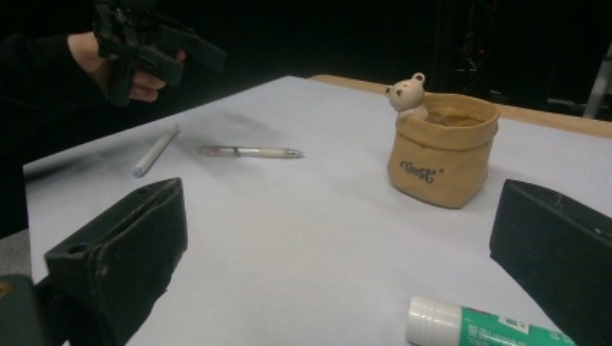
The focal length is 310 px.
Input: What's the camera's distance to the glue stick at pixel x=484, y=327 in centimeters? A rough figure will do. Return JSON.
Output: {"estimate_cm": 15}
Input: What's the camera depth reading for the white pen at pixel x=155, y=152 in centimeters? A rough figure will do. Return JSON.
Output: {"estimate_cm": 43}
Input: Between the spot at x=427, y=251 and the spot at x=399, y=303, what's closest to the camera? Return JSON.
Output: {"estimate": "spot at x=399, y=303"}
Input: Guess how far the spot at x=459, y=54 is from the lens. [centimeters] A rough figure will do. Return JSON.
Output: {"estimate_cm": 176}
Input: Depth of the spot at x=260, y=166 minus depth of the spot at x=413, y=186 in centimeters? A rough figure will do. Return JSON.
Output: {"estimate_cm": 10}
Input: What's the depth of the spot at x=371, y=248 in this frame in centimeters? A rough figure will do. Return JSON.
Output: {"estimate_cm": 24}
Input: how far is the spot at x=459, y=54 from the glue stick at pixel x=484, y=327 in real life
[centimeters] A rough figure will do. Return JSON.
Output: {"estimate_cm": 193}
